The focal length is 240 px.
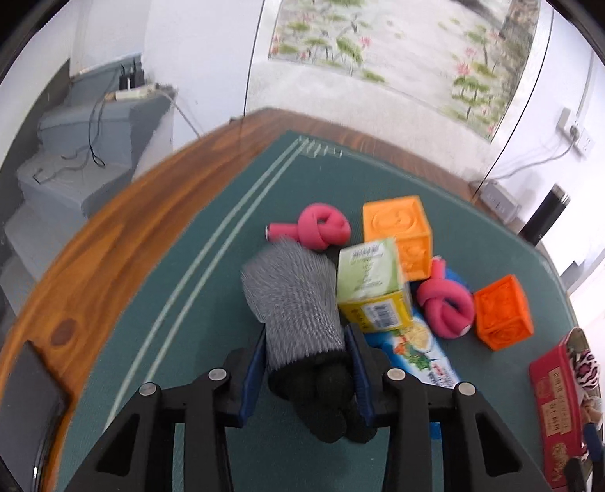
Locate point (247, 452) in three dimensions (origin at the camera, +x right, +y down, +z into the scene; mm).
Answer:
(-34, 119, 99)

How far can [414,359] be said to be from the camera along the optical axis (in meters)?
0.139

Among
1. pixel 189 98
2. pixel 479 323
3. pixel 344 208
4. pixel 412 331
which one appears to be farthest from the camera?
pixel 189 98

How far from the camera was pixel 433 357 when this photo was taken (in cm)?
14.3

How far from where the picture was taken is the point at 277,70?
518 mm

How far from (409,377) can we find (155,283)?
18.2cm

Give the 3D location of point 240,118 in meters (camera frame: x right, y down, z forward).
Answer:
(-0.138, -0.285, 0.468)

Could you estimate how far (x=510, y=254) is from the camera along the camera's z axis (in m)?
0.340

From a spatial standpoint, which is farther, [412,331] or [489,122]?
[489,122]

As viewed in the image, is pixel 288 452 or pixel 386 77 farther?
pixel 386 77

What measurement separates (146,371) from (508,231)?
0.681 meters

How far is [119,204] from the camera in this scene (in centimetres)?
21.8

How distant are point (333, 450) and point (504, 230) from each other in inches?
22.24

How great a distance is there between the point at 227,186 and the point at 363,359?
0.808 ft

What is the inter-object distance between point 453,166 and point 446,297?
565mm

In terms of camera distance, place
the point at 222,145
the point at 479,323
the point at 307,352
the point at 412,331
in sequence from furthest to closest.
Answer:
the point at 222,145 → the point at 479,323 → the point at 412,331 → the point at 307,352

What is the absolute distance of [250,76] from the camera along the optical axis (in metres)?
0.541

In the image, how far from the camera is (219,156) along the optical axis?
325mm

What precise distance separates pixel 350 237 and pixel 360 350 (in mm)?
171

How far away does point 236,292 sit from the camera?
0.579 ft

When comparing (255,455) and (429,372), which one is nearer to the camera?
(255,455)

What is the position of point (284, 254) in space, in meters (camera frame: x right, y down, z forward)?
(-0.010, 0.004, 0.127)

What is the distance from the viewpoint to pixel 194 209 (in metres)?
0.235
